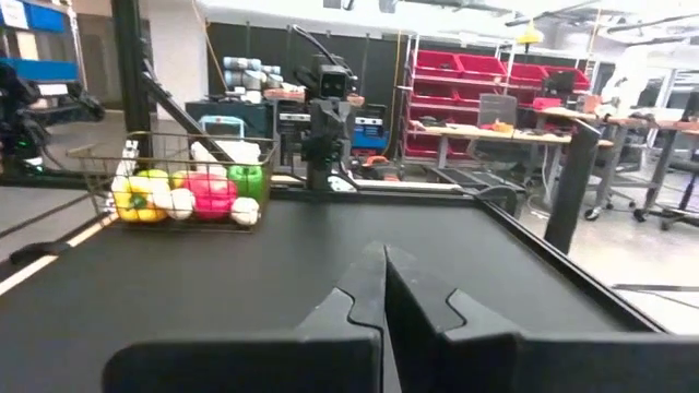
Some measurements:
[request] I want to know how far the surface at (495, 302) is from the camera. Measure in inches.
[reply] The surface at (495, 302) appears at a camera distance of 17in.
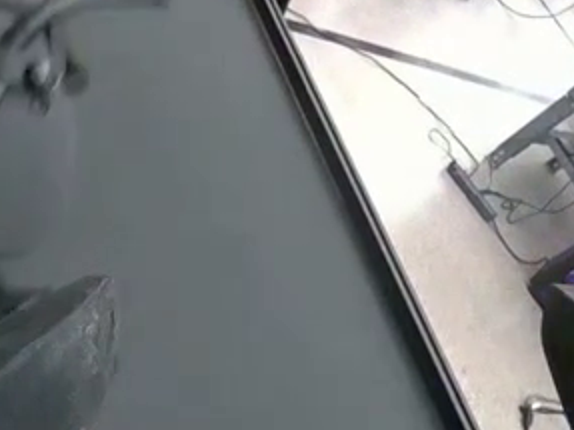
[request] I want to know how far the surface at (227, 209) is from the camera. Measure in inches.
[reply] The surface at (227, 209) appears at a camera distance of 22in.
